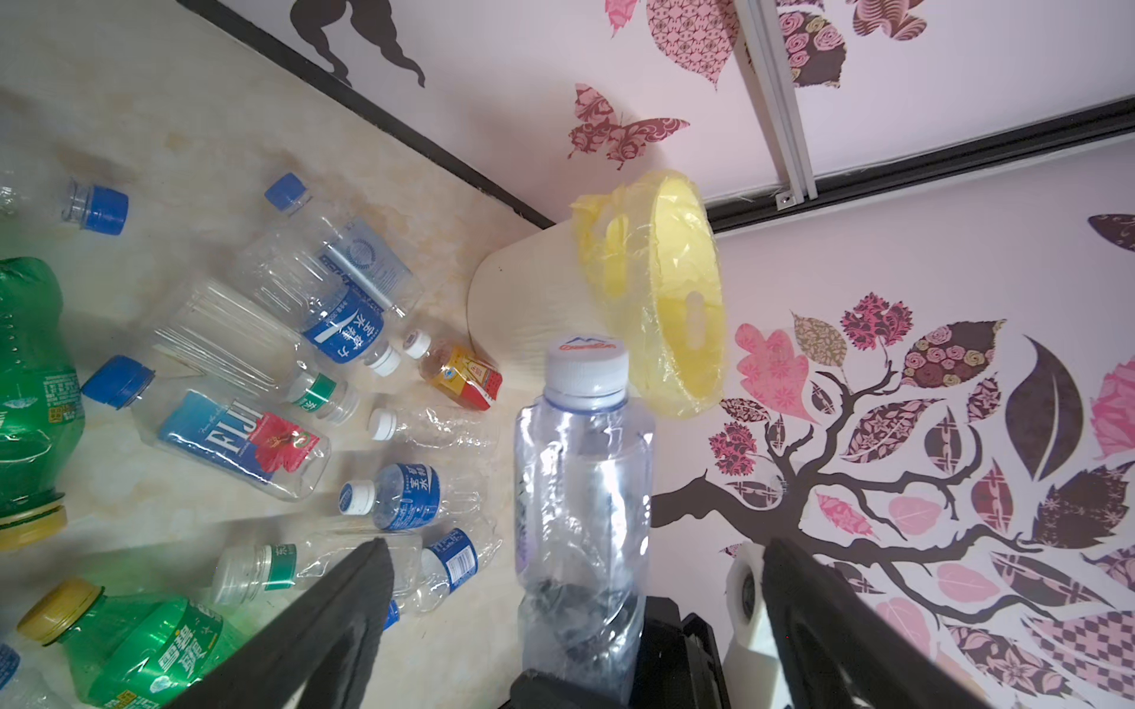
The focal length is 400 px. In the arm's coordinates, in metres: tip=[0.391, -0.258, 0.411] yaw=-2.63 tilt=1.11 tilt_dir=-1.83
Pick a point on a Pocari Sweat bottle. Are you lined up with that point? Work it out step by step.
Pocari Sweat bottle: pixel (585, 432)
Spot straight below the gripper: (160, 480)
Error right in the image ≈ 0.034 m
Error up in the image ≈ 0.029 m
Image right, in the arm's axes = (cos(yaw), sin(yaw)) = (cos(-2.63), sin(-2.63)) = (-0.872, -0.490)
Image up, in the arm's axes = (-sin(yaw), cos(yaw)) = (0.490, -0.872)
Move = error right * image right + error up * image up = 0.034 * (-0.872, -0.490) + 0.029 * (0.490, -0.872) = (-0.015, -0.042) m
New position = tip + move = (0.391, -0.258) + (-0.015, -0.042) = (0.376, -0.300) m
Distance to move = sqrt((-0.015)^2 + (-0.042)^2) = 0.045 m
Lined up (within 0.02 m)? 0.045 >= 0.02, so no
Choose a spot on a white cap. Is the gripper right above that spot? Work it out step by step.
White cap: pixel (589, 360)
Spot straight below the gripper: (160, 480)
Error right in the image ≈ 0.031 m
Error up in the image ≈ 0.053 m
Image right, in the arm's axes = (cos(yaw), sin(yaw)) = (cos(-2.63), sin(-2.63)) = (-0.872, -0.490)
Image up, in the arm's axes = (-sin(yaw), cos(yaw)) = (0.490, -0.872)
Move = error right * image right + error up * image up = 0.031 * (-0.872, -0.490) + 0.053 * (0.490, -0.872) = (-0.001, -0.061) m
New position = tip + move = (0.391, -0.258) + (-0.001, -0.061) = (0.390, -0.319) m
Distance to move = sqrt((-0.001)^2 + (-0.061)^2) = 0.061 m
Lined up (within 0.02 m)? 0.061 >= 0.02, so no
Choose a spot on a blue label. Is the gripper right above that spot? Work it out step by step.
Blue label: pixel (455, 552)
Spot straight below the gripper: (160, 480)
Error right in the image ≈ 0.253 m
Error up in the image ≈ -0.093 m
Image right, in the arm's axes = (cos(yaw), sin(yaw)) = (cos(-2.63), sin(-2.63)) = (-0.872, -0.490)
Image up, in the arm's axes = (-sin(yaw), cos(yaw)) = (0.490, -0.872)
Move = error right * image right + error up * image up = 0.253 * (-0.872, -0.490) + (-0.093) * (0.490, -0.872) = (-0.266, -0.043) m
New position = tip + move = (0.391, -0.258) + (-0.266, -0.043) = (0.125, -0.301) m
Distance to move = sqrt((-0.266)^2 + (-0.043)^2) = 0.269 m
Lined up (within 0.02 m)? 0.269 >= 0.02, so no
